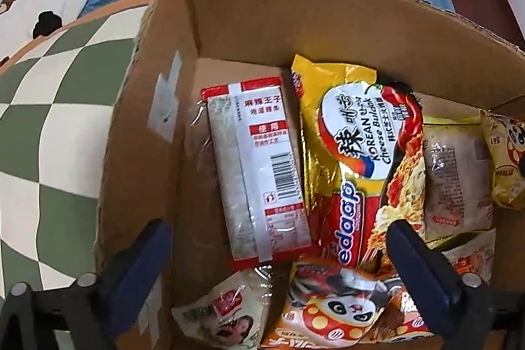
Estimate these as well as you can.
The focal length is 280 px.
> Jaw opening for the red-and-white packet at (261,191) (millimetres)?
55 mm.
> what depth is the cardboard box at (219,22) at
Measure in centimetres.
16.7 cm.
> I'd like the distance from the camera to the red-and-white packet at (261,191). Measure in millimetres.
189 mm.
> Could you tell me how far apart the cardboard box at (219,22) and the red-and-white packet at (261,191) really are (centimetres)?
11.8 cm.
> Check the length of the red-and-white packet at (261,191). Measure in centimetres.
13.4 cm.
